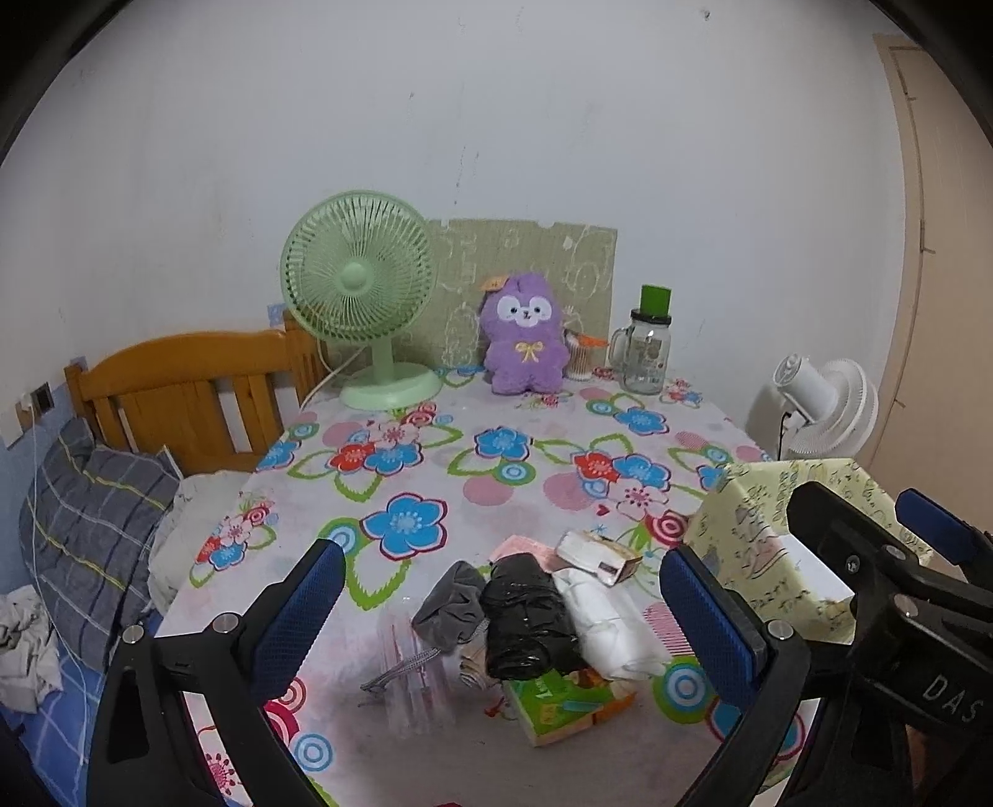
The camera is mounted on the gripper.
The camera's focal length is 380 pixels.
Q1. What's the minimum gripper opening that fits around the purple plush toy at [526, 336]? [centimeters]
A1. 13.1 cm wide.

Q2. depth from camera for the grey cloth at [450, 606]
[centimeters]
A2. Looks like 21.2 cm.

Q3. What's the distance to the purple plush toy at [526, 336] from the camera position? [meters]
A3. It's 0.591 m away.

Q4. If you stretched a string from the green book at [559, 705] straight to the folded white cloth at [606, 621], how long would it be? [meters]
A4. ~0.058 m

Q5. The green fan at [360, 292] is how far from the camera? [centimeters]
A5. The camera is 43.3 cm from the green fan at [360, 292].

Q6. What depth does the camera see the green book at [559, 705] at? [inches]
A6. Somewhere near 7.0 in.

